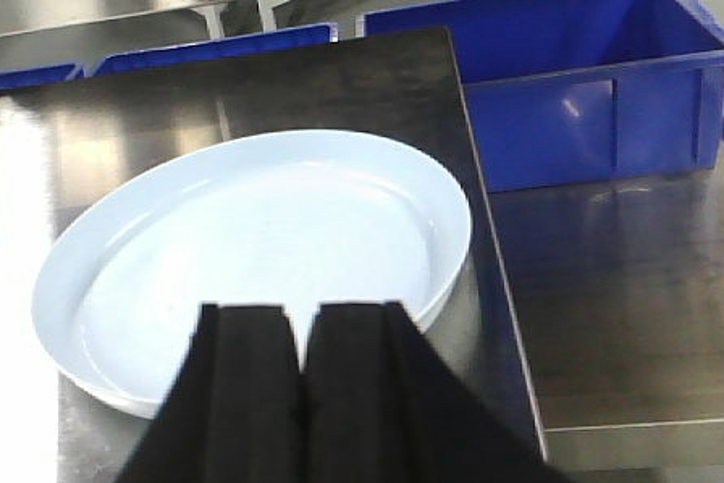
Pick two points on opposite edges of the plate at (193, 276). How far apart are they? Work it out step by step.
True size ≈ 18.3 cm
Edges: (36, 327), (461, 191)
Apparent size = √((461 − 36)² + (327 − 191)²) = 446 px
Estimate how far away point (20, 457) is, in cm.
28.4
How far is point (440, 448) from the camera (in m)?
0.080
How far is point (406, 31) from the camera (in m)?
0.565
